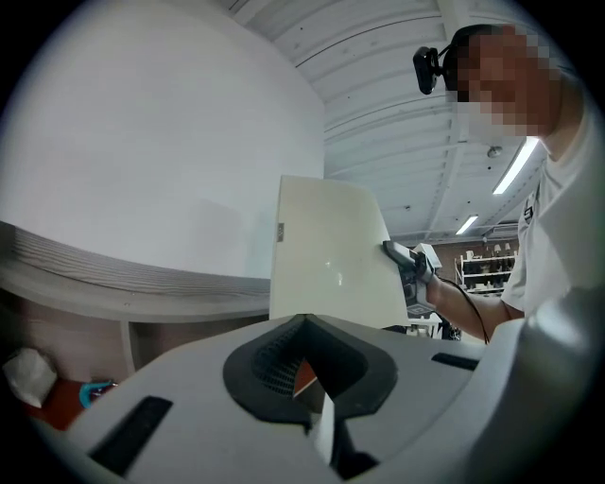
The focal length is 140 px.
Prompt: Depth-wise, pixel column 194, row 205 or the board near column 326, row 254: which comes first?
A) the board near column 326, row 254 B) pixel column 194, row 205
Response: A)

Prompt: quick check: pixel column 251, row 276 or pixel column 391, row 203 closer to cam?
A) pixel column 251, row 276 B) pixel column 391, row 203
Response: A)

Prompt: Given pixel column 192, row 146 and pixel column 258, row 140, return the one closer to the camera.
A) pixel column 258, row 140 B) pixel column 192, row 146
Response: B)

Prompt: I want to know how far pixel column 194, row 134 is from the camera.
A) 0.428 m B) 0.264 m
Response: B)

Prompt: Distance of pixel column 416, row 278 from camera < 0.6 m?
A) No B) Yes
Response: B)

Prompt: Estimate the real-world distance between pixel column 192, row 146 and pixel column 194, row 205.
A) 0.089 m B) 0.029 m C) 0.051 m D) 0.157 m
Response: D)

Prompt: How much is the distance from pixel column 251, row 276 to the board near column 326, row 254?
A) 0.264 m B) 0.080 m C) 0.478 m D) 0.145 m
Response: A)

